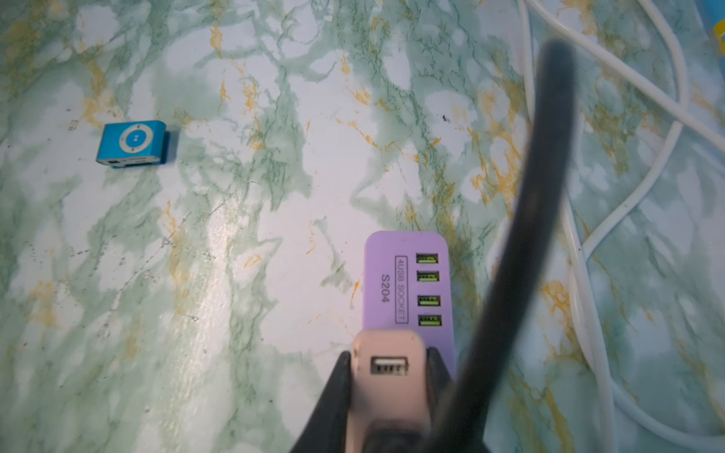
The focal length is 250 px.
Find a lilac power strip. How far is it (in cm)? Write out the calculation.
Pixel: (406, 277)
Endpoints: (364, 305), (451, 305)
Apparent size = 451 - 364 = 87 px
Physical size ≈ 4.6 cm
Distance from the camera = focal length * physical size / apparent size = 250 * 4.6 / 87 = 13.2 cm
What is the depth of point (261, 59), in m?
0.22
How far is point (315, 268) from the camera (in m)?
0.17
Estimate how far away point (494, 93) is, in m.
0.22
